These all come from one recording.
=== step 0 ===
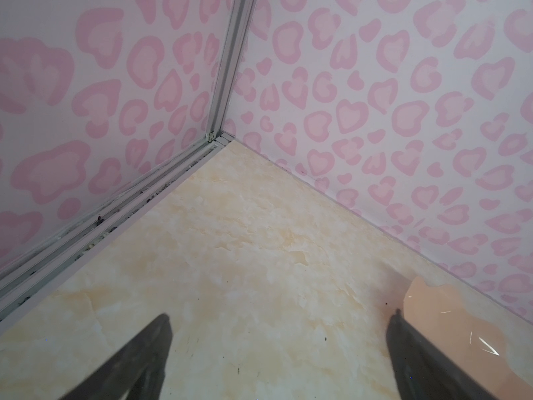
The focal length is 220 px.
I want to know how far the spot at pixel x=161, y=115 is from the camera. 0.435 metres
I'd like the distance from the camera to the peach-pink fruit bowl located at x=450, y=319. 0.424 metres
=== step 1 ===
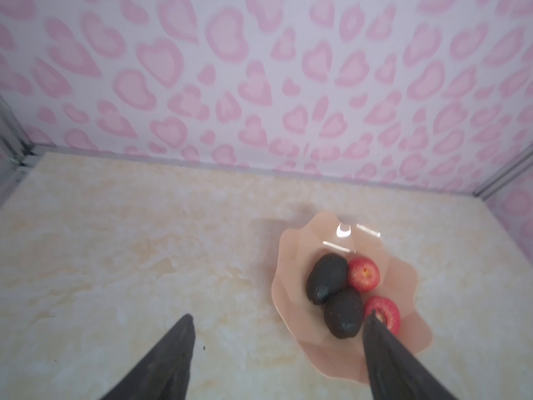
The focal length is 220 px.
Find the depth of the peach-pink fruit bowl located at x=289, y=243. 0.375 metres
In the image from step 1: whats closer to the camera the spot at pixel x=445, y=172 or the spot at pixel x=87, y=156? the spot at pixel x=87, y=156
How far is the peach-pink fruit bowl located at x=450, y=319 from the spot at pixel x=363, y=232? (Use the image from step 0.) 0.226 metres
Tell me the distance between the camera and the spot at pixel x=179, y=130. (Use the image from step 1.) 0.486 metres
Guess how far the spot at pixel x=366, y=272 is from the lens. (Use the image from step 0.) 0.469 metres
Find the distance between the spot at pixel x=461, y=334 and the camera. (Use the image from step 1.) 0.387 metres
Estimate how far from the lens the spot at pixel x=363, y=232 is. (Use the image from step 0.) 0.554 metres
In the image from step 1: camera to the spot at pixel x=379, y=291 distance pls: 0.388 metres
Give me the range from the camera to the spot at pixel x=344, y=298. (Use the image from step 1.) 0.329 metres
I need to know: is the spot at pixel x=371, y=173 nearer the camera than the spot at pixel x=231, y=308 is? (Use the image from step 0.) no
